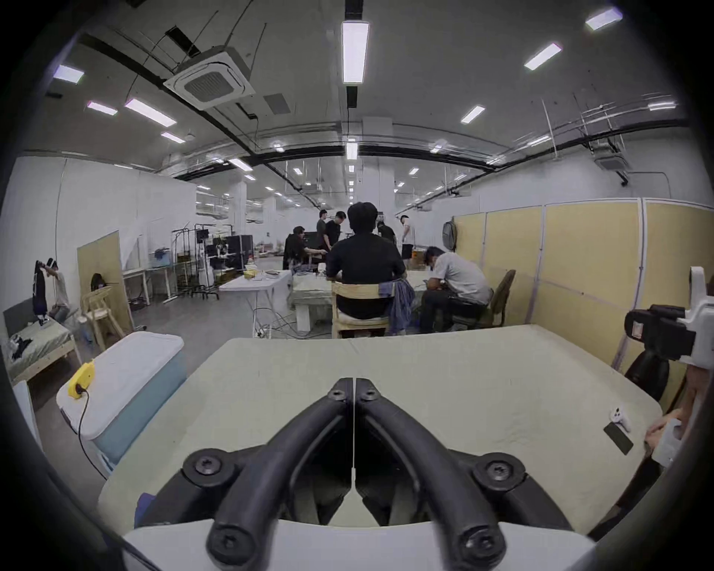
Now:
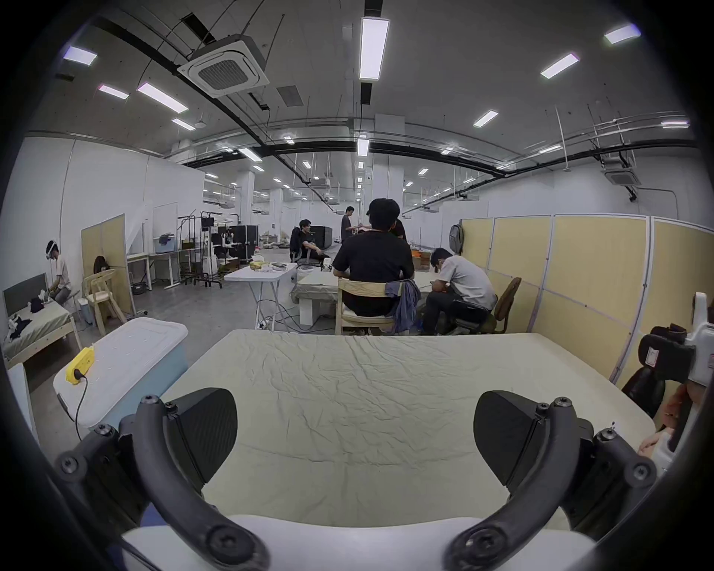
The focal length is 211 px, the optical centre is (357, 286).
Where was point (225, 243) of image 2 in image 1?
[221, 254]
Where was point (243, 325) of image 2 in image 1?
[240, 334]
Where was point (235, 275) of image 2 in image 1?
[229, 285]
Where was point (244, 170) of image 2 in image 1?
[235, 180]
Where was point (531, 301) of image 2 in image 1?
[527, 293]
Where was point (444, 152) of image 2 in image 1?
[433, 150]
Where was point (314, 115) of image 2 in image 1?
[301, 121]
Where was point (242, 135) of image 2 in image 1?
[231, 145]
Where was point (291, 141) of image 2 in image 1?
[281, 148]
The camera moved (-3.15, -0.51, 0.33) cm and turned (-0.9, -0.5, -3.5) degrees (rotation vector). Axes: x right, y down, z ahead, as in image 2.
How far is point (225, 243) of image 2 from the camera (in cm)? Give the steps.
Match in image 1: (221, 254)
Lens distortion: too large to triangulate
Estimated depth ≈ 543.0 cm
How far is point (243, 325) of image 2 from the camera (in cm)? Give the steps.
Match in image 1: (240, 334)
Lens distortion: too large to triangulate
Estimated depth ≈ 219.8 cm
